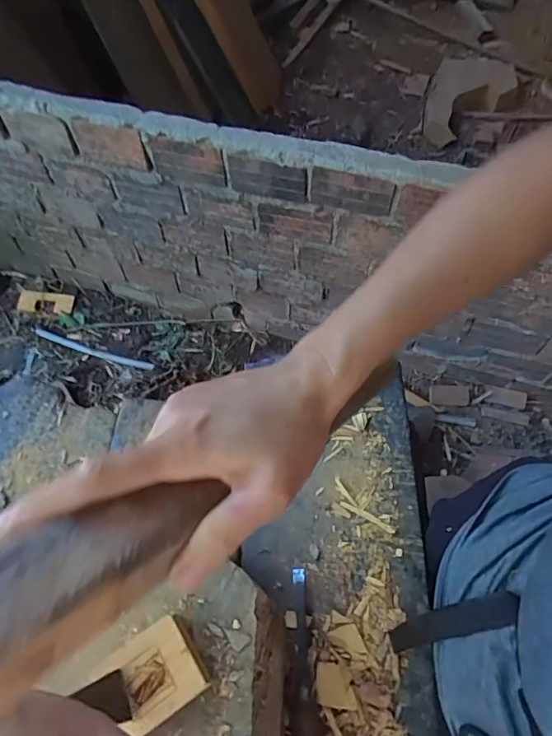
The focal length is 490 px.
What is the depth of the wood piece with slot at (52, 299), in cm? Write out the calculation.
Edge pixels: (17, 300), (73, 306)
Physical size ≈ 18.6 cm
Apparent size = √((73 − 17)² + (306 − 300)²) = 56 px
Distance = focal length × physical size ÷ apparent size = 490 × 18.6 ÷ 56 = 162.8 cm
